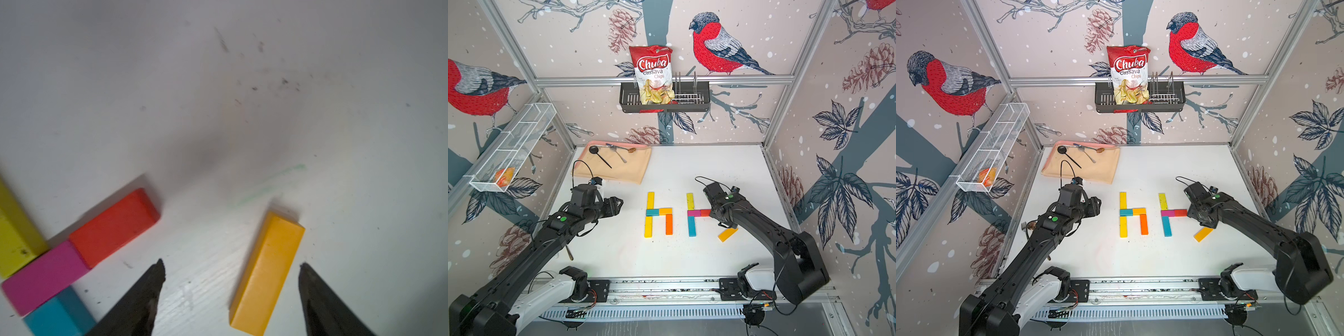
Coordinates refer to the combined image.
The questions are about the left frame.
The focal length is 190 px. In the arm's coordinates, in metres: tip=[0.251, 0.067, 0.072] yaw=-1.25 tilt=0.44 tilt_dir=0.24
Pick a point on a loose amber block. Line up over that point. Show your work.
Loose amber block: pixel (268, 273)
Spot straight below the gripper: (223, 228)
Error right in the image: about 0.036 m
Error up in the image: about -0.030 m
Image right, in the arm's axes = (cos(yaw), sin(yaw)) = (cos(-1.25), sin(-1.25)) = (0.315, -0.949)
Image up, in the arm's axes = (-sin(yaw), cos(yaw)) = (0.949, 0.315)
Move = error right * image right + error up * image up = 0.036 * (0.315, -0.949) + (-0.030) * (0.949, 0.315) = (-0.017, -0.044) m
Goal = tip + move = (0.251, 0.067) + (-0.017, -0.044) = (0.234, 0.023) m
Length of the move = sqrt((-0.017)^2 + (-0.044)^2) = 0.047 m
Lined up already (within 0.02 m)? 0.047 >= 0.02, so no
